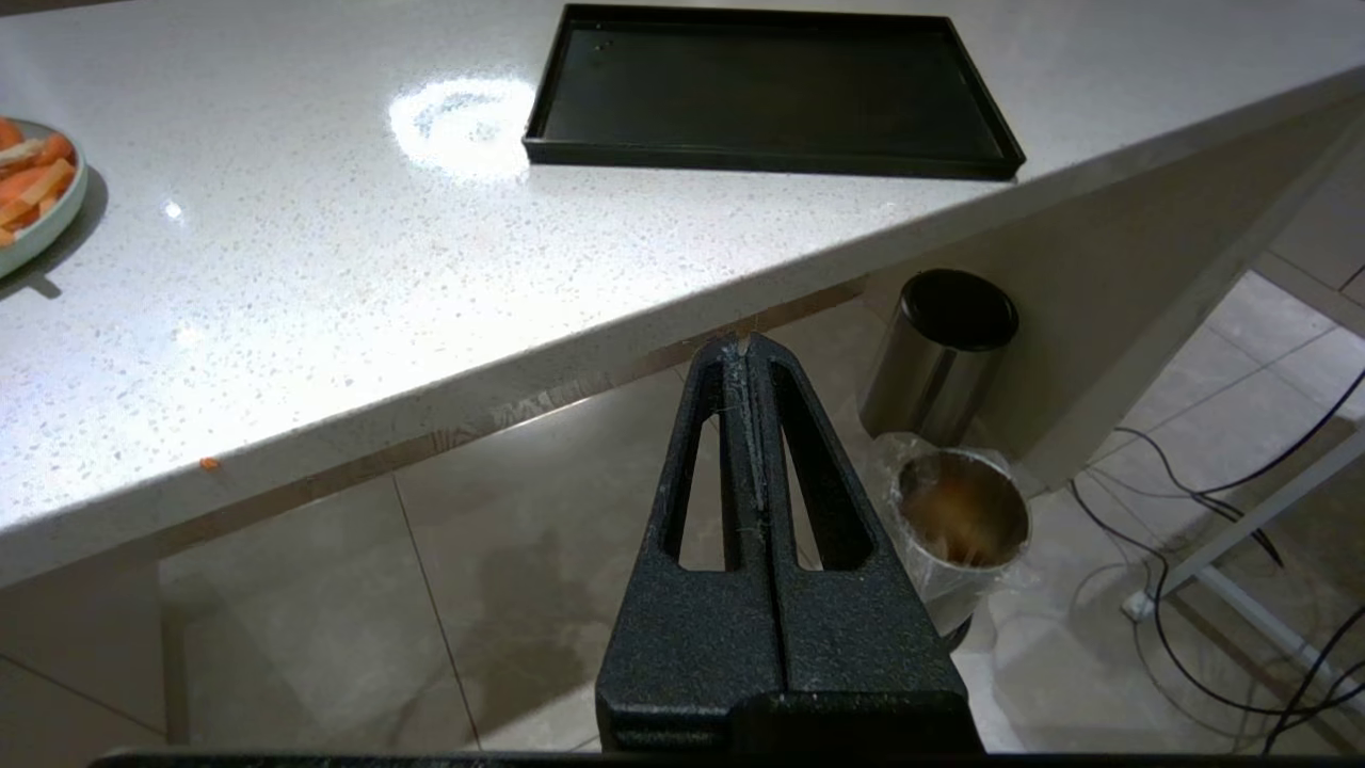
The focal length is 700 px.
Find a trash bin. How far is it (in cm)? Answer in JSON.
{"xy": [954, 323], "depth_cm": 125.0}
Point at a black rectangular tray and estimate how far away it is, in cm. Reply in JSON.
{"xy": [679, 86], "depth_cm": 57.1}
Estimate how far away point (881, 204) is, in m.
0.481
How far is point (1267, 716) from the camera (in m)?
1.092
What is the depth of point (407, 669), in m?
1.083
